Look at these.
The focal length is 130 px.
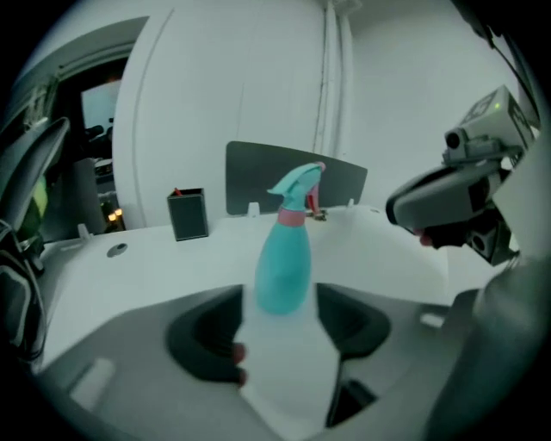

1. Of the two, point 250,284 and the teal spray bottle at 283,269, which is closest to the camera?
The teal spray bottle at 283,269 is closer.
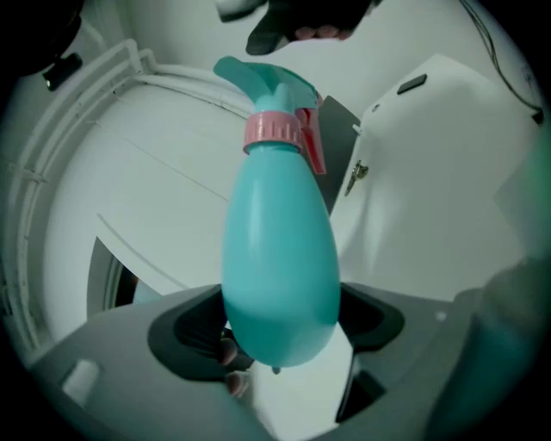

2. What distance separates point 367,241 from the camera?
Depth: 25.9 cm.
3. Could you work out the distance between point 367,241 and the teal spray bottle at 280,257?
The distance is about 28.3 cm.
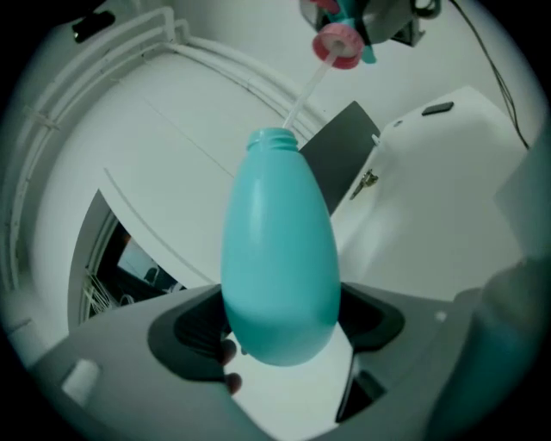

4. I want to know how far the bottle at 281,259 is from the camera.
The depth is 6.6 cm.
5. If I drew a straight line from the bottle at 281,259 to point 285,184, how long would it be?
It's about 4.1 cm.
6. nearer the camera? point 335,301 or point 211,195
Point 335,301 is closest.
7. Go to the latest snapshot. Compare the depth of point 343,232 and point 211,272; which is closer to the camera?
Point 343,232 sits closer.
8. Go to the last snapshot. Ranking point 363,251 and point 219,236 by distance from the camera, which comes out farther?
Point 219,236 is more distant.
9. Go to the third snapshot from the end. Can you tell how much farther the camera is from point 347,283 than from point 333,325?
by 15.6 cm
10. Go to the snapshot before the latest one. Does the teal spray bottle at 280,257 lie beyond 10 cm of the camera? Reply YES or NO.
NO
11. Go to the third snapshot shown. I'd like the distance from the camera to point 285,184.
That's 7.2 cm.
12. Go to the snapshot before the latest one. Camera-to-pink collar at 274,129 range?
6.9 cm.
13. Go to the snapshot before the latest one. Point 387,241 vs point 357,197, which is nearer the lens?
Looks like point 387,241.
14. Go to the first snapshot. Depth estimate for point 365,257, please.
Roughly 30.1 cm from the viewpoint.
